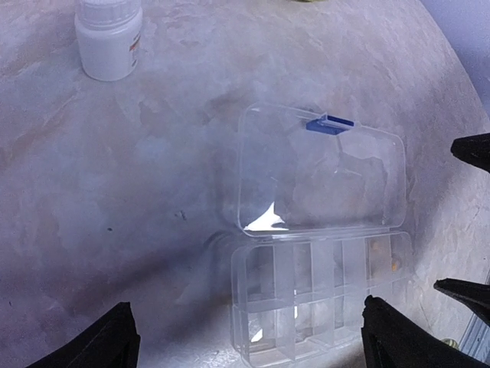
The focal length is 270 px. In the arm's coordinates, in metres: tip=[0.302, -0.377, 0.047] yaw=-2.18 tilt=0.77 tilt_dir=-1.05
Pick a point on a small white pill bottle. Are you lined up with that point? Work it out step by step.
Small white pill bottle: at (108, 24)
Going straight down, the gripper lands at: (219, 300)
Error right in the picture ≈ -0.064 m
Error up in the picture ≈ 0.113 m
Picture right, in the arm's axes = (cos(yaw), sin(yaw)) = (cos(-2.18), sin(-2.18)) = (-0.572, -0.820)
Picture up, in the arm's axes = (-sin(yaw), cos(yaw)) = (0.820, -0.572)
Move = error right · picture right + error up · picture up = -0.064 · (-0.572, -0.820) + 0.113 · (0.820, -0.572) = (0.129, -0.012) m
Goal = tip + move = (0.302, -0.377) + (0.129, -0.012) = (0.431, -0.389) m
Distance to move = √(0.129² + (-0.012)²) = 0.130 m
Lined up (within 0.02 m)? 0.130 ≥ 0.02, so no
